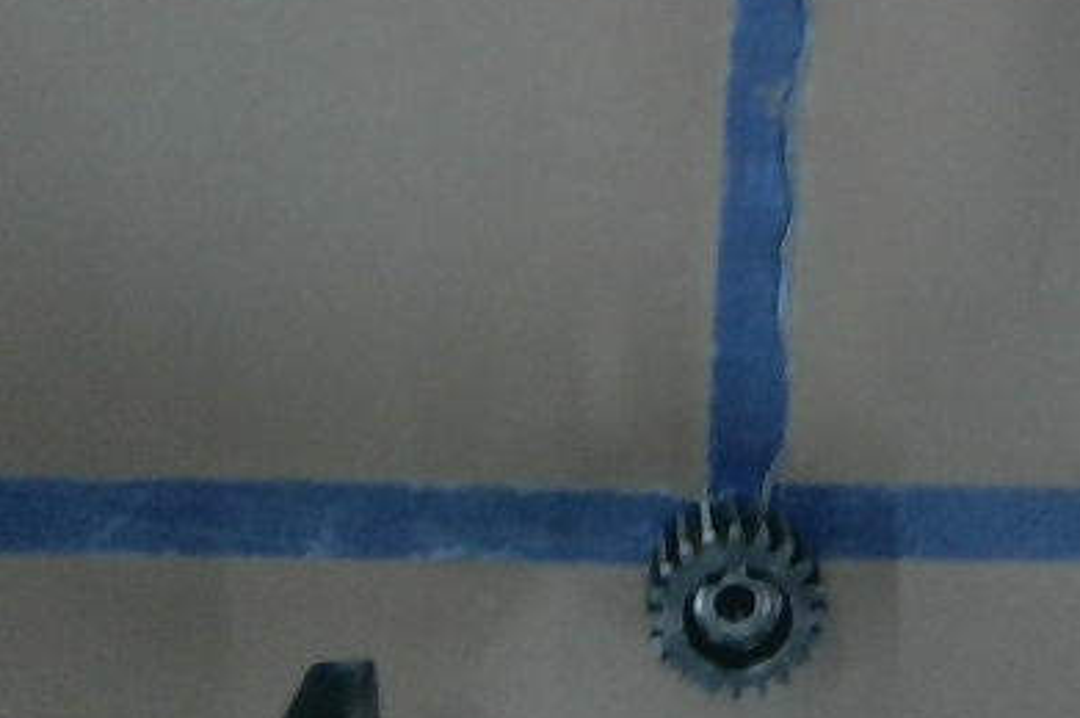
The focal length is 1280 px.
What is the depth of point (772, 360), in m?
0.16
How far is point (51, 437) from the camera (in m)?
0.16
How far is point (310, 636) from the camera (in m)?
0.16
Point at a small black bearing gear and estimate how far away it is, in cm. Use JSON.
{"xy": [738, 603], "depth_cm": 16.0}
